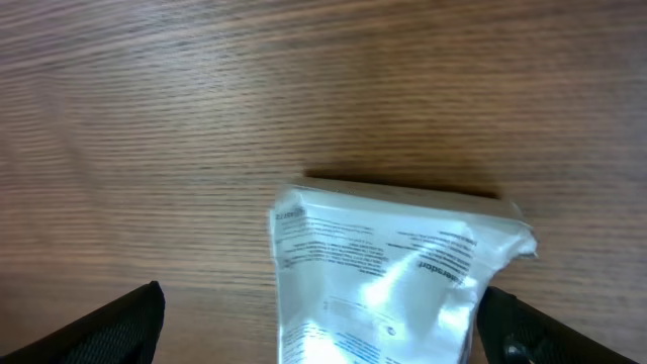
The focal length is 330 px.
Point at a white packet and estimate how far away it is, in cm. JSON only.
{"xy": [391, 253], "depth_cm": 10.3}
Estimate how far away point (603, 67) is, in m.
0.10
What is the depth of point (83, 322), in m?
0.07
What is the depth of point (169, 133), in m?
0.13
